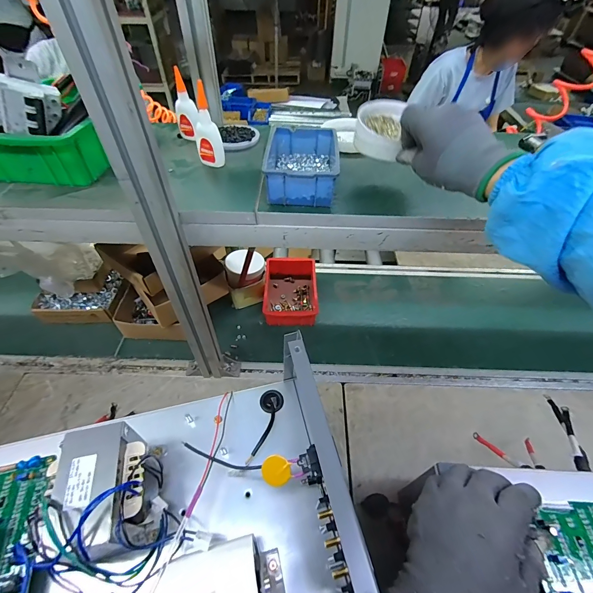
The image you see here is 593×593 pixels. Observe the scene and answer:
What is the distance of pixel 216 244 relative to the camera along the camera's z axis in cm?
46.9

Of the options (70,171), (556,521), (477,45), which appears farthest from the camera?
(477,45)

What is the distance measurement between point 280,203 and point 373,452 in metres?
0.486

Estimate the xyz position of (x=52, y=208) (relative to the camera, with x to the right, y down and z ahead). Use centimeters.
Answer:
(-33.5, -12.1, 43.2)

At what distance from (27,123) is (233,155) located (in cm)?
27.1

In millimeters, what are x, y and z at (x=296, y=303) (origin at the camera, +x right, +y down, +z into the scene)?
(-1, 17, 819)

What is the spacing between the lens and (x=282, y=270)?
0.882 meters

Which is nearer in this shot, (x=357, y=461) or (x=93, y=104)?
(x=93, y=104)

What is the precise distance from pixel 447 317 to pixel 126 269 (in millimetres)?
757

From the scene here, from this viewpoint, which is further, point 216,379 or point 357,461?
point 216,379

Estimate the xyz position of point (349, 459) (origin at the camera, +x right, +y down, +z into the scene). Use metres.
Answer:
(0.100, 0.305, 0.590)

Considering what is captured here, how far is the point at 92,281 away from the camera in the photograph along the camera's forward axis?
74.6cm

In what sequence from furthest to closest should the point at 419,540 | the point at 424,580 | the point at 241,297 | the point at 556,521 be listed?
the point at 241,297 > the point at 556,521 > the point at 419,540 > the point at 424,580

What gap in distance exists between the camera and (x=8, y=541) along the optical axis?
0.969 ft

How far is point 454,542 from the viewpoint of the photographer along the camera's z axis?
0.239 meters

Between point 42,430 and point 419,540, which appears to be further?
point 42,430

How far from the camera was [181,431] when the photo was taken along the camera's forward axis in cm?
39.0

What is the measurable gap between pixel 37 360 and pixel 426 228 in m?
0.835

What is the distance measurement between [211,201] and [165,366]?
419 millimetres

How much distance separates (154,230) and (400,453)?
1.898 ft

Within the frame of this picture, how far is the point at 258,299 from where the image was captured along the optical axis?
0.803 meters

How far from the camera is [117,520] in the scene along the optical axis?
260 mm

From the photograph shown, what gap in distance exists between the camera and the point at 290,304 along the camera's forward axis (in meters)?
0.818
